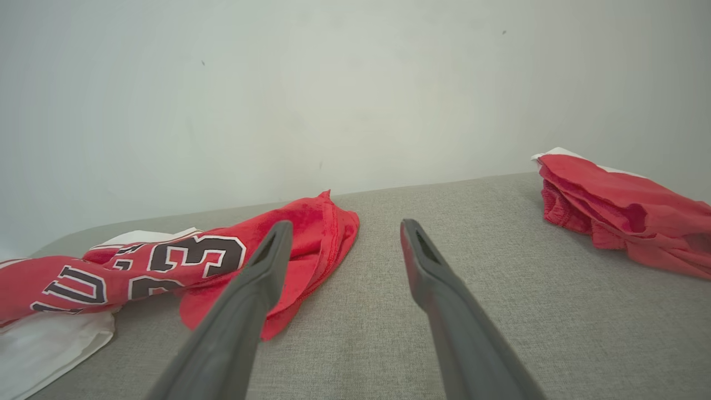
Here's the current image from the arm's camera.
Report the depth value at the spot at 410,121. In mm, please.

~556 millimetres

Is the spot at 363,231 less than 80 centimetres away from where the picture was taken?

yes

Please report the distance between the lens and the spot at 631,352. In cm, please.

~16.6 centimetres

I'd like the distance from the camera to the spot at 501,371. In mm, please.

~57 millimetres

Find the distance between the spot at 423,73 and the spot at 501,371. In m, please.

~0.563 metres

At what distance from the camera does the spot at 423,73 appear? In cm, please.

~51.4 centimetres

